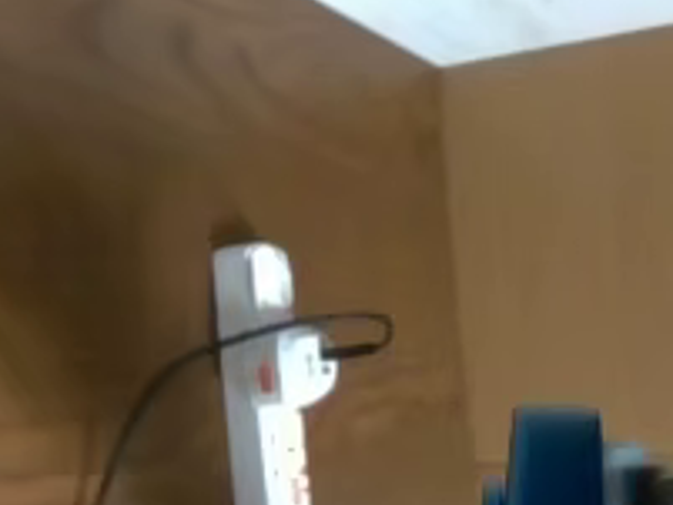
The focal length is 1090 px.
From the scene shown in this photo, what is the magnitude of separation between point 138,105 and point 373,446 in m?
0.362

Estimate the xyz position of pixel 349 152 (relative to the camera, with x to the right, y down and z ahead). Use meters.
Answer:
(0.015, -0.083, 0.923)

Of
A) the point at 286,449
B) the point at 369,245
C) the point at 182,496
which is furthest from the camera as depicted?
the point at 369,245

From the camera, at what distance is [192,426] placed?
2.254 feet

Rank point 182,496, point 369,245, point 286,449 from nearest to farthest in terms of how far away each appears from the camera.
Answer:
point 182,496 < point 286,449 < point 369,245

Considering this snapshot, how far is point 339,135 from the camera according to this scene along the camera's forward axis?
0.914 metres

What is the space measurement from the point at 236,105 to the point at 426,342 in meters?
0.347

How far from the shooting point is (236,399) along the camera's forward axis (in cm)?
71.1

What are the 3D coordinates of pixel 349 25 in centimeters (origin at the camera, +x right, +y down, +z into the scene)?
(1.5, -19.5, 95.1)

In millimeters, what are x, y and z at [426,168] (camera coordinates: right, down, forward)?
(92, -82, 1073)

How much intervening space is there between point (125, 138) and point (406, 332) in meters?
0.400

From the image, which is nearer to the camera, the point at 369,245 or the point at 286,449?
the point at 286,449

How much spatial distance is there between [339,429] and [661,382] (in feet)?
1.071

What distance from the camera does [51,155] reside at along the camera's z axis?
0.605m

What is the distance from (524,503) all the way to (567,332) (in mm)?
973

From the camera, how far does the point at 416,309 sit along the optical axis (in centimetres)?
100.9

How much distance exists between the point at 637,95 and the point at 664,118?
36 millimetres

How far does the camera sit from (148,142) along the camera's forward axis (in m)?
0.680

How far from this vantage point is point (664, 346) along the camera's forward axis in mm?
986

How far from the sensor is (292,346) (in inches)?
26.86

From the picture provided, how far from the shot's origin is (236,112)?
774mm
